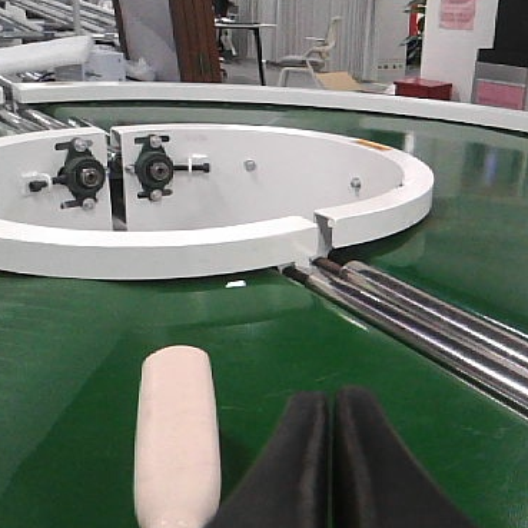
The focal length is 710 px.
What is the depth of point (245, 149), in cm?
118.6
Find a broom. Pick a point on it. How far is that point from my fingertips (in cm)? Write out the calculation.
Where the fingertips would meet: pixel (327, 438), depth ≈ 12.0 cm
Broom: pixel (179, 447), depth ≈ 32.4 cm
Ahead = object depth − fingertip depth = 32.4 − 12.0 = 20.4 cm
Right of the fingertips ≈ -6.8 cm
Down from the fingertips ≈ 5.5 cm
Total distance = √(ahead² + right² + down²) = √(20.4² + (-6.8)² + 5.5²) = 22.2 cm
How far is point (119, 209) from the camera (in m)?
1.140
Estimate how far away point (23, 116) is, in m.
1.407
